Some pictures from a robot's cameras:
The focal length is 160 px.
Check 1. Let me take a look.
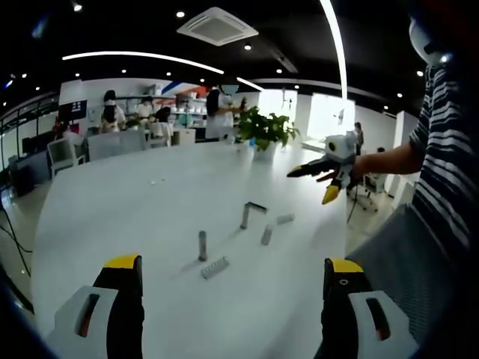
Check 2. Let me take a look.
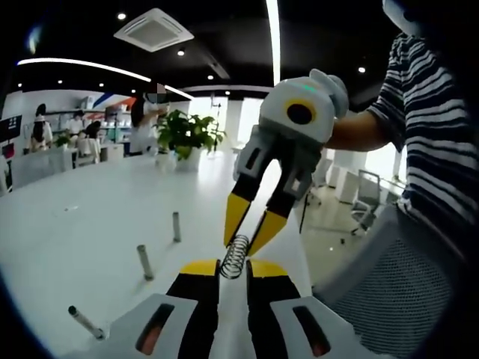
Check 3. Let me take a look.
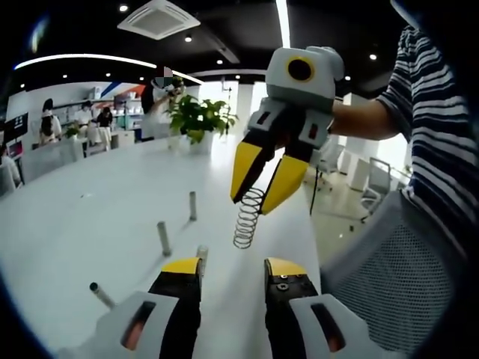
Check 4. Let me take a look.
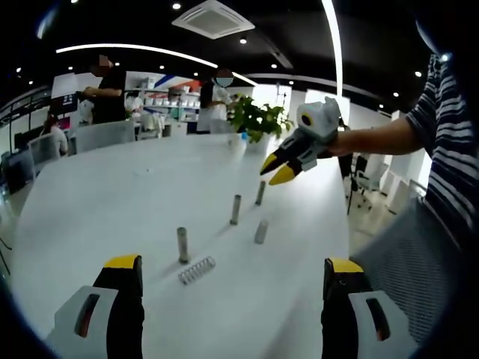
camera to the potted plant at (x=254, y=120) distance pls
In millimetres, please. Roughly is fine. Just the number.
861
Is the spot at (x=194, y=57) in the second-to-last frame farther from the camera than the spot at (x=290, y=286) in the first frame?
yes
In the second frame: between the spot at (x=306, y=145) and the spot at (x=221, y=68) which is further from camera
spot at (x=221, y=68)
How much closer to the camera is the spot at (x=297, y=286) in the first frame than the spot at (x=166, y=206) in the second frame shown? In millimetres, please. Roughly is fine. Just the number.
197
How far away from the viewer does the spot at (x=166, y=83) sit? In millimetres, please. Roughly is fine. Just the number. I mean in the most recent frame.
4210
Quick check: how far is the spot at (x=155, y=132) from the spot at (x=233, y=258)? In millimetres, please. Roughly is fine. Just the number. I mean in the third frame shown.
1512
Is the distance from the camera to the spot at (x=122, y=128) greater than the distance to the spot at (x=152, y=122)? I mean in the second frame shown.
yes
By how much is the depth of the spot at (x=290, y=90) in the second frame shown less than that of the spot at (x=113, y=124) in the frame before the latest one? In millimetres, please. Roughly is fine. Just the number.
2713
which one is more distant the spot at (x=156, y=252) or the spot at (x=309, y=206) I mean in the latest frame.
spot at (x=309, y=206)
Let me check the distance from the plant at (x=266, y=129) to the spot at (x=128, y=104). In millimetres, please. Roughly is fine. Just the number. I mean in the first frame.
4969
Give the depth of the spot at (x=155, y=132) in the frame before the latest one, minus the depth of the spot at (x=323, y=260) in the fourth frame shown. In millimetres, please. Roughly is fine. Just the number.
1122
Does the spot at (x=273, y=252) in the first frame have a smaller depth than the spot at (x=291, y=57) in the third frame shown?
no
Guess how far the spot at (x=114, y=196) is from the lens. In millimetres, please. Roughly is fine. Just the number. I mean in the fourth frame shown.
296
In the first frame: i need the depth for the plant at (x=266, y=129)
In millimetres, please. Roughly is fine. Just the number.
909
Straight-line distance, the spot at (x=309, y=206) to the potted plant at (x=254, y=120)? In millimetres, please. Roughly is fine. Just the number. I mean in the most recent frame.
643
